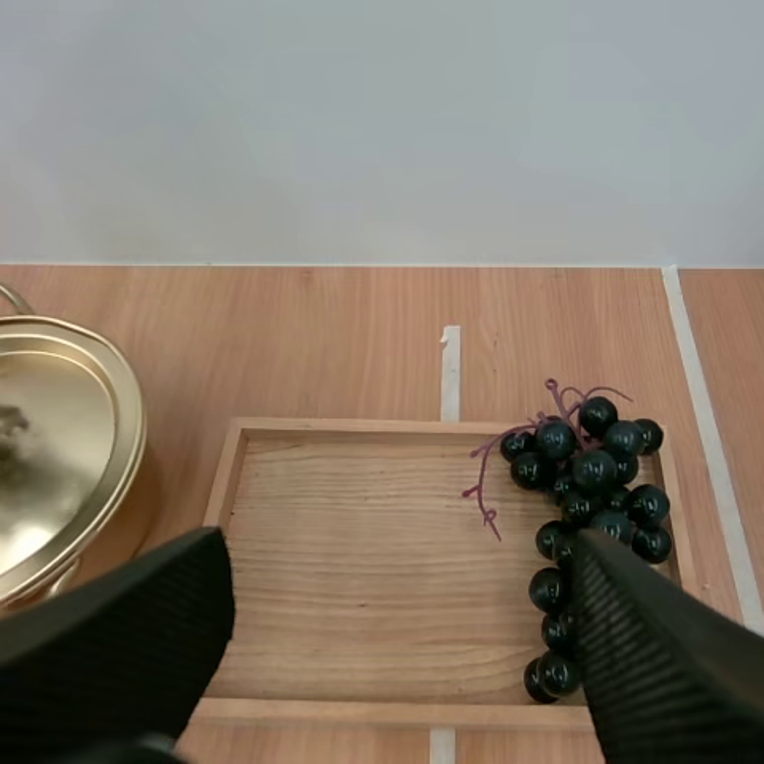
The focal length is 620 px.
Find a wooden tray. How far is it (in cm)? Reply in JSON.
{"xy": [387, 611], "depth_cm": 32.0}
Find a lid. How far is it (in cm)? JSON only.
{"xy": [46, 385], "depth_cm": 32.3}
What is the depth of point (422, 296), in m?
0.452
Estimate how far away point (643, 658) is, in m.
0.081
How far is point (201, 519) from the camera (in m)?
0.356
